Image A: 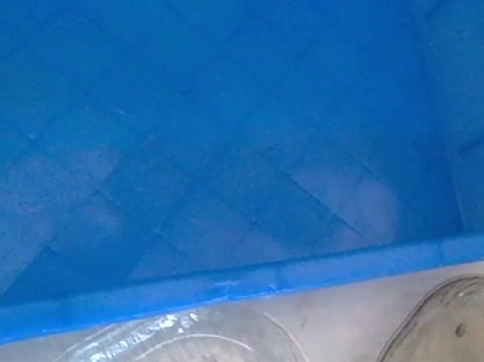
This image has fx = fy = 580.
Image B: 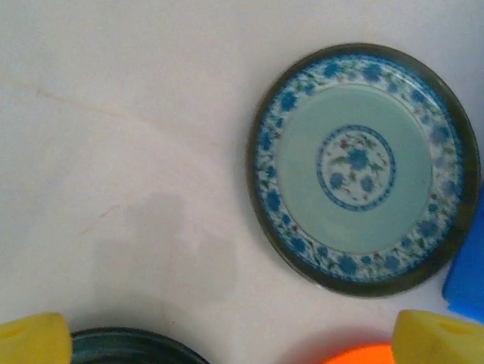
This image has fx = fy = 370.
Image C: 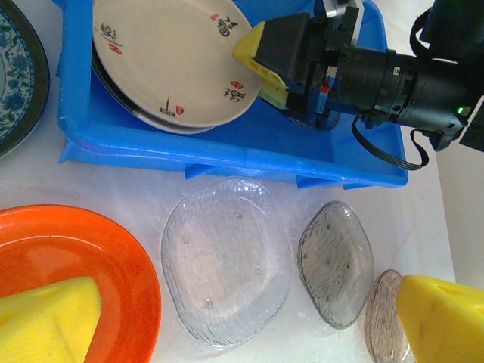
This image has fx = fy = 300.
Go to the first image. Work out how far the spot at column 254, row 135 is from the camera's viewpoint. 327 mm
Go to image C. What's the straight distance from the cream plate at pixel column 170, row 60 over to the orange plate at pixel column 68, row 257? 180 mm
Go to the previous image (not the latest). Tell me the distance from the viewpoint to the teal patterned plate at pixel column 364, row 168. 234 mm
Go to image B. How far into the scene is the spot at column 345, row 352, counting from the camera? 209 mm
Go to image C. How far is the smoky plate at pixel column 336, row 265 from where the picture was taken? 388 mm
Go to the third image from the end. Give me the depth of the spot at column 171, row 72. 324 mm
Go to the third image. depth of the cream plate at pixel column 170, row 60 265 mm
